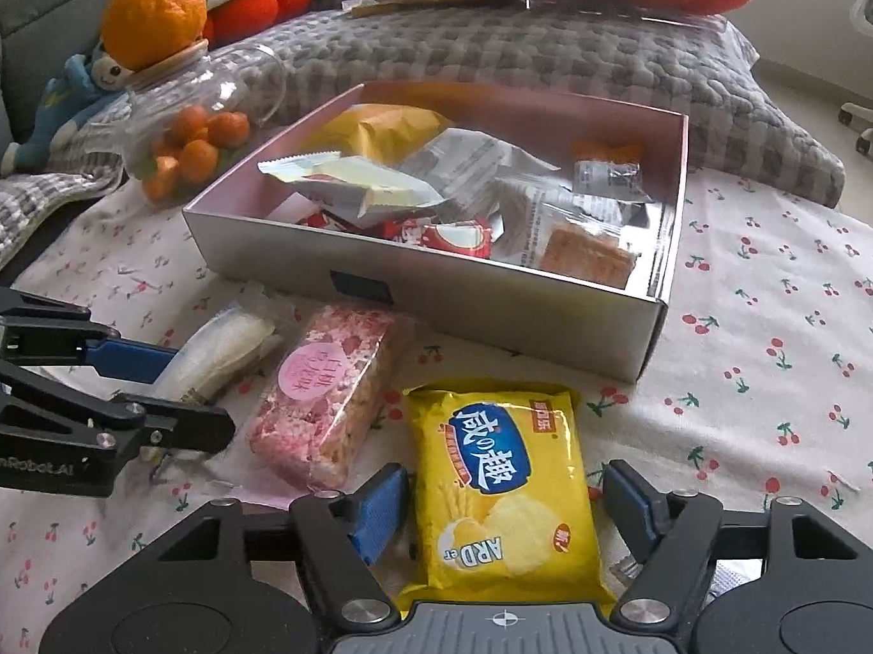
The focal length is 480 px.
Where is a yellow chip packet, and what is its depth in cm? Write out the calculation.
Location: (503, 506)
Edge pixels: (415, 495), (587, 495)
Size in pixels = 587 - 415 = 172 px
Physical size: about 4.6 cm
Depth = focal length * physical size / size in pixels = 480 * 4.6 / 172 = 12.8 cm
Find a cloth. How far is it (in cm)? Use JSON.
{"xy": [812, 367], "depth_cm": 19.1}
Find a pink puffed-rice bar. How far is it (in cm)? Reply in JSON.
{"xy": [311, 422], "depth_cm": 14.9}
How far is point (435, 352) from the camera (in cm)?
19.9
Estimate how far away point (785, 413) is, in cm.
17.6
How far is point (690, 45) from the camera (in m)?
0.326
